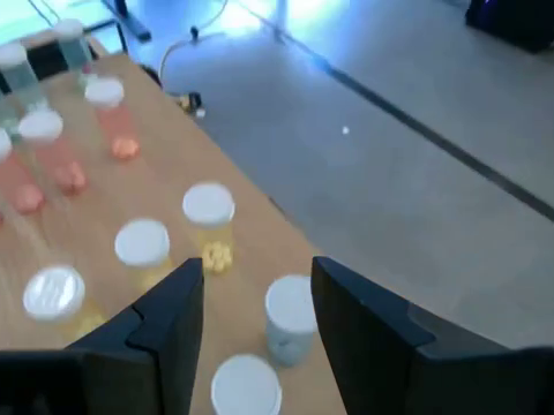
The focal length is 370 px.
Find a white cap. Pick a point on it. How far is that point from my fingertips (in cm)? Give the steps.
Where the fingertips would meet: at (264, 272), depth ≈ 10.9 cm
White cap: at (245, 386), depth ≈ 14.2 cm
Forward = object depth - fingertip depth = 14.2 - 10.9 = 3.3 cm
Right of the fingertips ≈ -0.4 cm
Down from the fingertips ≈ 4.9 cm
Total distance = sqrt(forward^2 + right^2 + down^2) = sqrt(3.3^2 + (-0.4)^2 + 4.9^2) = 5.9 cm
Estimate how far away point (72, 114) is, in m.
0.341
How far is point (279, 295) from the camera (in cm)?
16.4
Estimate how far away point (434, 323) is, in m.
0.066
